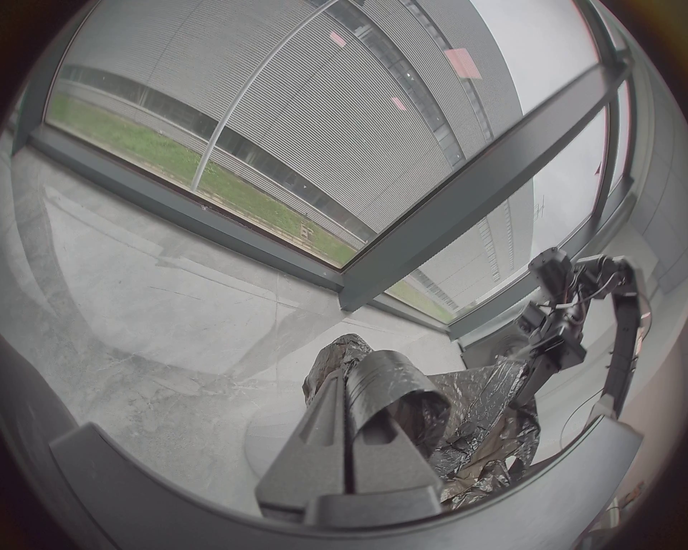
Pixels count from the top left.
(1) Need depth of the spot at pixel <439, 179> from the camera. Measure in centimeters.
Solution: Around 54.1 centimeters.
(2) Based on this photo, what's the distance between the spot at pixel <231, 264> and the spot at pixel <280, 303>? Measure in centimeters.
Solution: roughly 17.8 centimeters
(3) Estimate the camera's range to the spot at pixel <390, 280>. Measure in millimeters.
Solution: I'd estimate 627 millimeters.
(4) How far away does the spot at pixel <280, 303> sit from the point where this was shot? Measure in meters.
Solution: Depth: 0.519 meters.
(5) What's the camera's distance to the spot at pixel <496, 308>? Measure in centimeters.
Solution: The spot at pixel <496, 308> sits about 140.0 centimeters away.
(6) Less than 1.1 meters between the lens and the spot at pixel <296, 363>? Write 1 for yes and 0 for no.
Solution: 1
